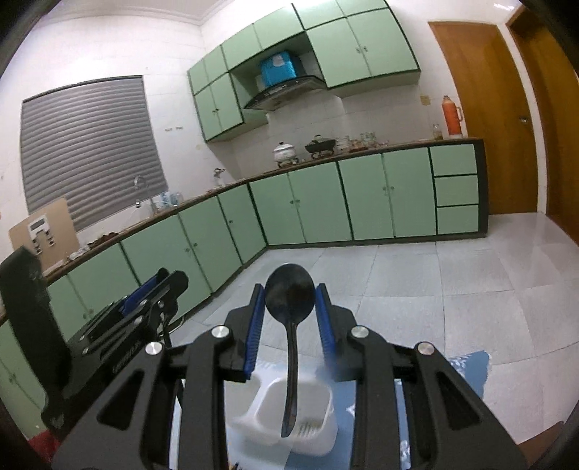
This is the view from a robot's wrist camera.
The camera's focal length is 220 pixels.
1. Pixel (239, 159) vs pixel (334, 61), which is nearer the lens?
Pixel (334, 61)
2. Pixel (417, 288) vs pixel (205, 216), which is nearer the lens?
Pixel (417, 288)
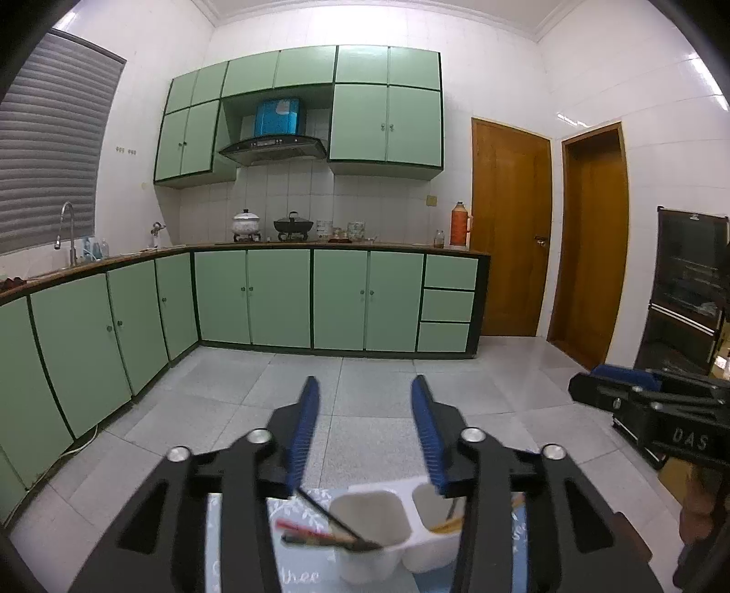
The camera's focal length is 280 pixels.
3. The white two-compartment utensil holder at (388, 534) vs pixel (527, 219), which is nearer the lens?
The white two-compartment utensil holder at (388, 534)
